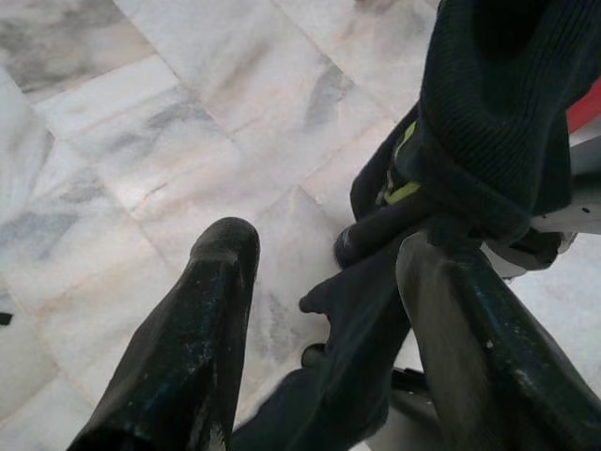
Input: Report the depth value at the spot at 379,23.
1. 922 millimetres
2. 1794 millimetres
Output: 1. 922 millimetres
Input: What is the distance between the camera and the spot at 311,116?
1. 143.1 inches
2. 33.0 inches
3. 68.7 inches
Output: 2. 33.0 inches
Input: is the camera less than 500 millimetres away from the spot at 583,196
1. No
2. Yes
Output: 2. Yes
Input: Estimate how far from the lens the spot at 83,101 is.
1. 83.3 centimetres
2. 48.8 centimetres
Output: 1. 83.3 centimetres
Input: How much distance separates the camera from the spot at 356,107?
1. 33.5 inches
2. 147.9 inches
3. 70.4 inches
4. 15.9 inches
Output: 1. 33.5 inches
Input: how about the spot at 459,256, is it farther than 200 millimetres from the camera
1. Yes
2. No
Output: 2. No
